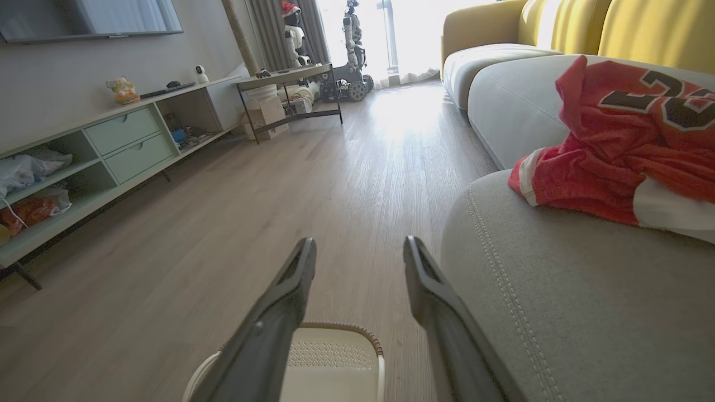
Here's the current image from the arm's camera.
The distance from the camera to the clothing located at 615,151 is 241 millimeters.
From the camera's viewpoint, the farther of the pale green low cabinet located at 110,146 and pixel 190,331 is the pale green low cabinet located at 110,146.
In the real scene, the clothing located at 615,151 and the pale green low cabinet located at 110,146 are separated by 1903 millimeters, point to point.
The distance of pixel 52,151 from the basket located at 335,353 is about 1684 millimeters.
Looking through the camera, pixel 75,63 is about 1533 millimeters away.
